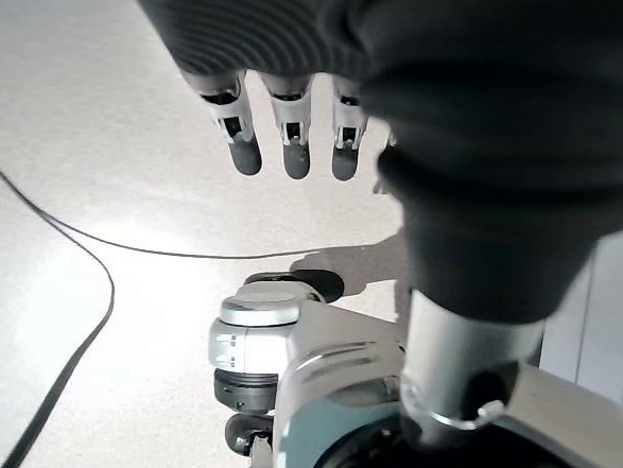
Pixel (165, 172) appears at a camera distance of 60 cm.
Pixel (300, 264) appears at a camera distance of 63 cm.
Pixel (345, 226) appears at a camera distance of 65 cm.
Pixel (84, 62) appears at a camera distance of 60 cm.
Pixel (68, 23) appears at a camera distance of 60 cm.
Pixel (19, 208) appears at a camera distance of 58 cm.
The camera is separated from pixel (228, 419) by 60 cm.
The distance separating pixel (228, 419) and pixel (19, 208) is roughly 52 cm.
